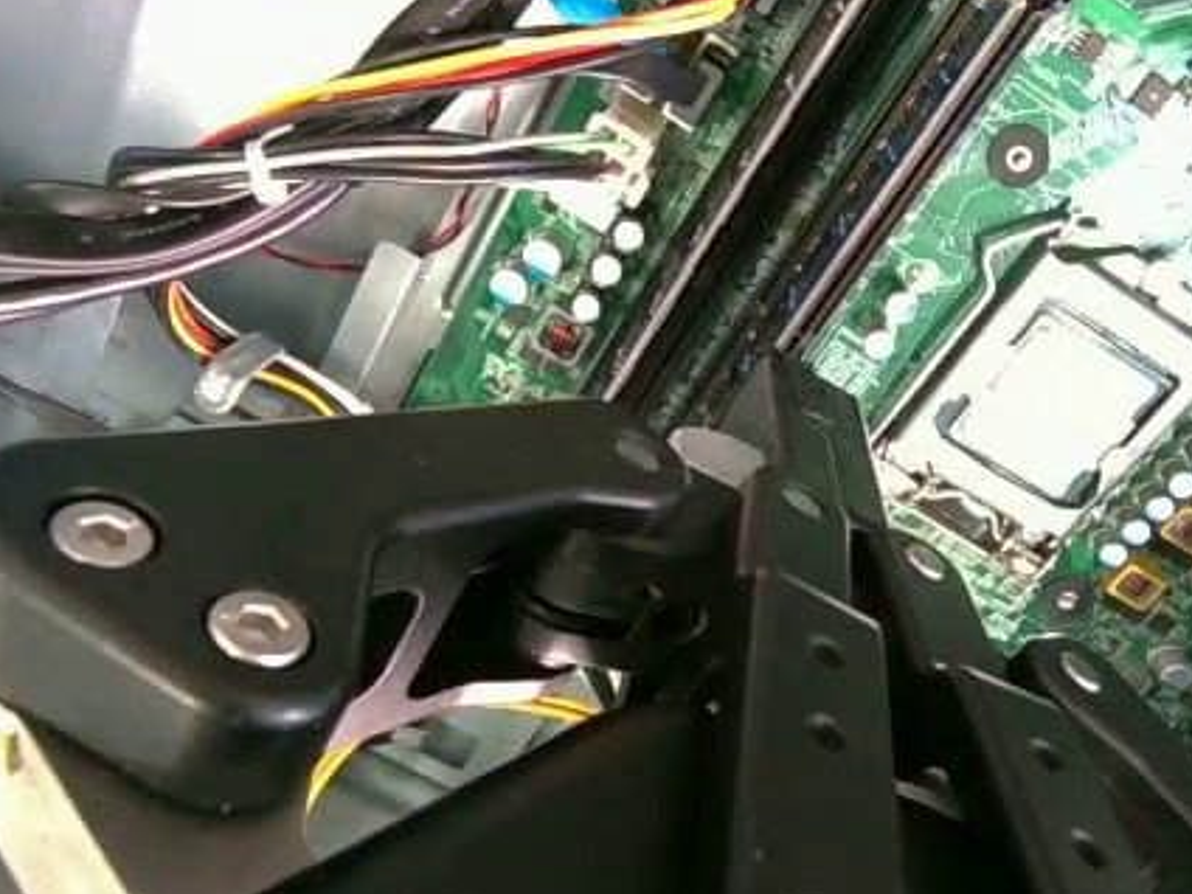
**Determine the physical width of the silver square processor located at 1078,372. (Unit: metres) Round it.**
About 0.06 m across.

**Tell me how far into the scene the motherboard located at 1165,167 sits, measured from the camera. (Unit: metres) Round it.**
The camera is 0.21 m from the motherboard located at 1165,167.

